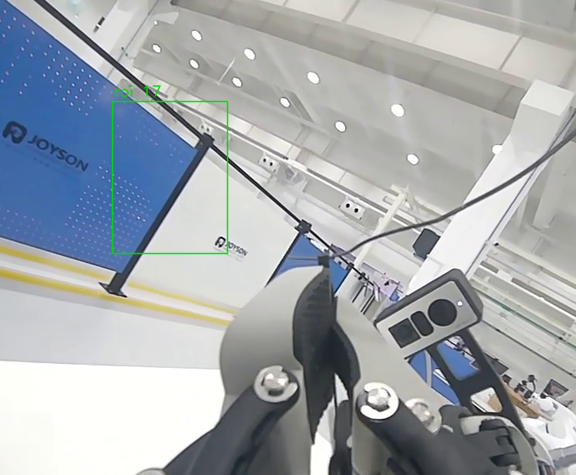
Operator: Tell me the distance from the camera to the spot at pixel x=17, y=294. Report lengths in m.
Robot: 1.85 meters
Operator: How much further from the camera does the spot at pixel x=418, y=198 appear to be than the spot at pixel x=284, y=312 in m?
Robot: 5.87 meters
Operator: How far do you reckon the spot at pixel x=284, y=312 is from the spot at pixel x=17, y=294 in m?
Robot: 2.18 meters
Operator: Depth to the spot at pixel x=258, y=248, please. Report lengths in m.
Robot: 3.43 meters
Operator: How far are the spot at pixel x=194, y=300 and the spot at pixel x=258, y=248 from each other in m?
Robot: 0.71 meters
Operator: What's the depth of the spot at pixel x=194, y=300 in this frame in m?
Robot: 3.21 meters
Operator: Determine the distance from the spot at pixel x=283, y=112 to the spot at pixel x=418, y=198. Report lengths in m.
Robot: 2.58 meters
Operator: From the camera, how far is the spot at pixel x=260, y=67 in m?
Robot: 6.56 meters
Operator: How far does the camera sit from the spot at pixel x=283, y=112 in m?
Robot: 6.53 meters
